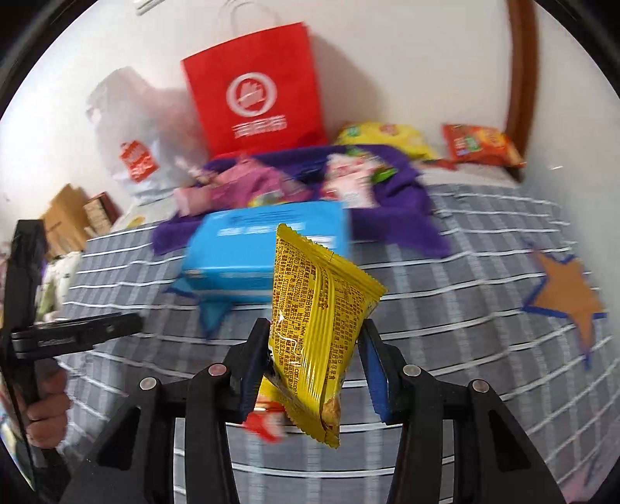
In this picture, how far from the camera is the point at (243, 347)? Roughly is fine. about 91 mm
Need depth of the red snack packet @ (266, 423) from the camera. Roughly is fine. about 133 mm
Judge whether the tissue pack @ (248, 248) lies more than 400 mm away from the camera. no
Could you estimate how far the towel @ (391, 217) is from the camera? Roughly is fine. about 240 mm
What's the camera depth reading for the point at (475, 249)? Roughly is fine. about 231 mm
Figure out whether the yellow snack packet @ (318, 318) or the point at (140, 344) is nearer the camera. the yellow snack packet @ (318, 318)
Between the yellow snack packet @ (318, 318) and the red snack packet @ (266, 423), how far is it? Roughly is fine. about 103 mm
